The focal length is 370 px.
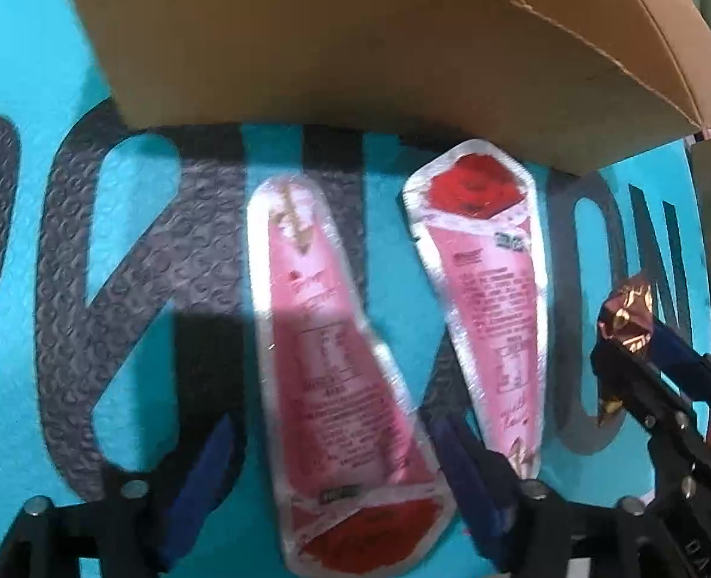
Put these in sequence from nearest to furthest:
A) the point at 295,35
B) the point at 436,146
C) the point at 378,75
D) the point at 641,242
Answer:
1. the point at 295,35
2. the point at 378,75
3. the point at 436,146
4. the point at 641,242

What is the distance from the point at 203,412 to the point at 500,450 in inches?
4.75

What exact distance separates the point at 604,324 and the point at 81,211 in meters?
0.201

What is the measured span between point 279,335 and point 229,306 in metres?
0.019

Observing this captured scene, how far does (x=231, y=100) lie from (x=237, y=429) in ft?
0.364

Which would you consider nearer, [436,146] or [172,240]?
[172,240]

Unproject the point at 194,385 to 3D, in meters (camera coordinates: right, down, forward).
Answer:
(-0.053, 0.031, 0.110)

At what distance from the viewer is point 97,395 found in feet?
0.325

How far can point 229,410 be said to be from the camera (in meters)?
0.113

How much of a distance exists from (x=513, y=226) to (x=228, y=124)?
4.78 inches

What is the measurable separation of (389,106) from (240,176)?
58 millimetres

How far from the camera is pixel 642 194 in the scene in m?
0.204

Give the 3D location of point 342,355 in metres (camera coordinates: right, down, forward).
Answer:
(-0.004, 0.023, 0.124)

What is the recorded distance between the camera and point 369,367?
0.417 feet

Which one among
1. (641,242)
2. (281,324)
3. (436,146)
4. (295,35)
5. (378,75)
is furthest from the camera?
(641,242)

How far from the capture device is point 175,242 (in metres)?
0.113

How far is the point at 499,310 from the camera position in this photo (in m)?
0.139

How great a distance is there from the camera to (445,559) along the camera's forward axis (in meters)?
0.132

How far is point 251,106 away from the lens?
4.40 inches

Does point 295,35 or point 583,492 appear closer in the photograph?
point 295,35

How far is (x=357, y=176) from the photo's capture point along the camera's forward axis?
0.135m

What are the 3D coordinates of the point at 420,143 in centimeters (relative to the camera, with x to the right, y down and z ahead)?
(2.8, -6.2, 14.5)

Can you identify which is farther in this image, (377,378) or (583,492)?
(583,492)
